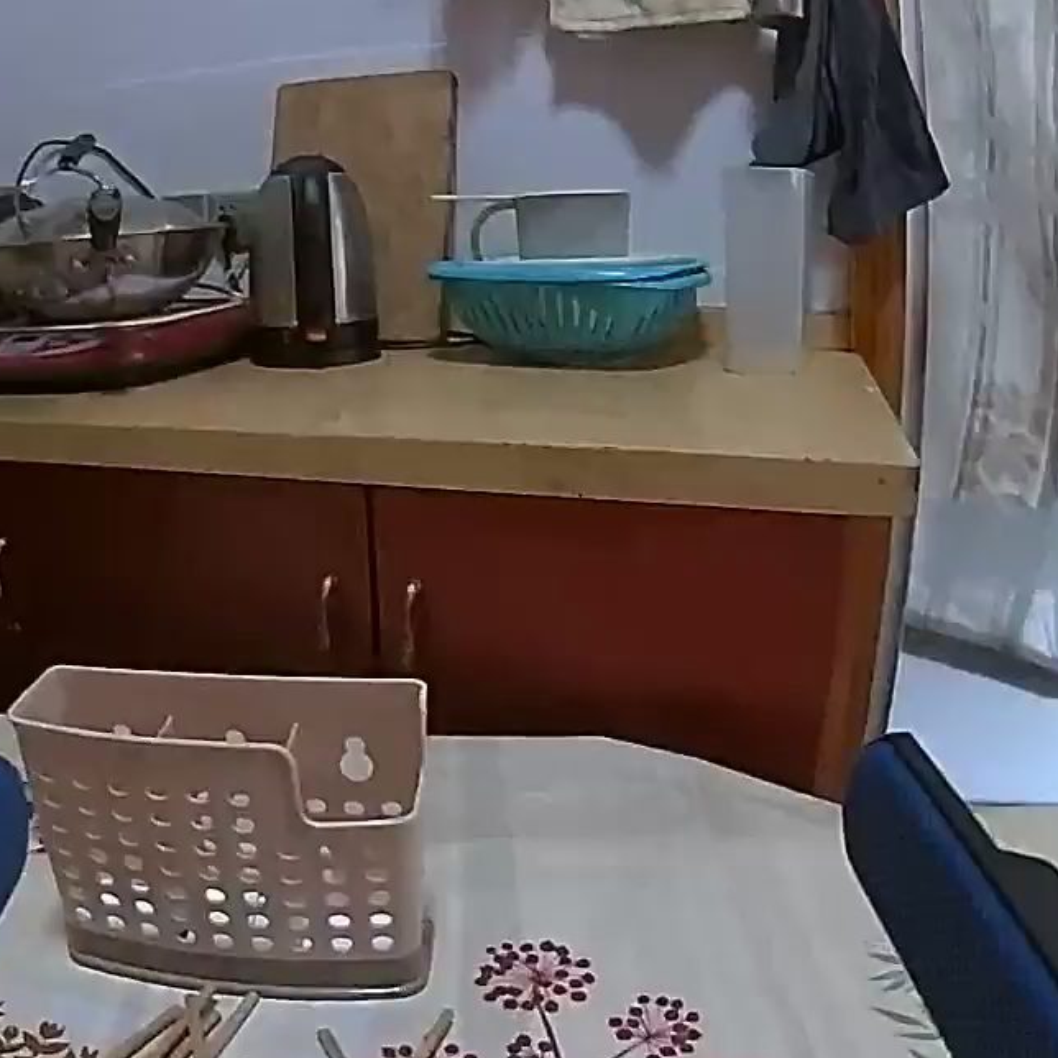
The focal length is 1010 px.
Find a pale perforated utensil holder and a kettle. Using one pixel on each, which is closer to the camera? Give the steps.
Pale perforated utensil holder: pixel (224, 823), depth ≈ 40.5 cm
Kettle: pixel (306, 239), depth ≈ 103.4 cm
Compare the depths: 40.5 < 103.4
Closer: pale perforated utensil holder
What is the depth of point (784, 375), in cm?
95.3
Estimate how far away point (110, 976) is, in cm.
43.7
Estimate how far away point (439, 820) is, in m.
0.585
